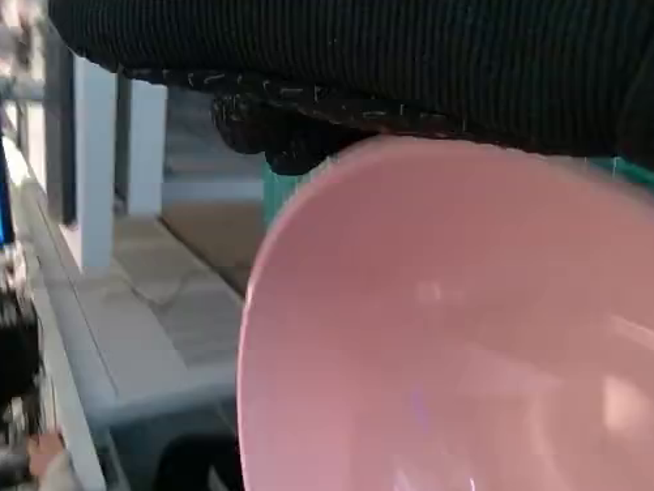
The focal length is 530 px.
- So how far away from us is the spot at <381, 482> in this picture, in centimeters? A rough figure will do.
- Approximately 18 centimeters
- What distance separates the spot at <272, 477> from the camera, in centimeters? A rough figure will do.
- Approximately 17 centimeters
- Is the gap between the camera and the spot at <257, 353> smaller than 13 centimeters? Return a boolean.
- False
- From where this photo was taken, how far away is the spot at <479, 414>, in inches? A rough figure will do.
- Approximately 7 inches
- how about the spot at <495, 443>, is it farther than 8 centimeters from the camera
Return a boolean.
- True
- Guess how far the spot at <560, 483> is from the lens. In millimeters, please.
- Approximately 169 millimeters
